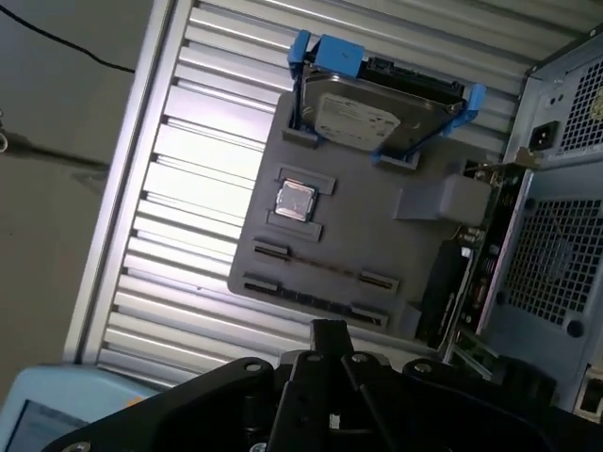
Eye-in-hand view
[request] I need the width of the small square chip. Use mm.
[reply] Roughly 36 mm.
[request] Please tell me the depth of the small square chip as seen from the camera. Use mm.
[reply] The camera is 357 mm from the small square chip.
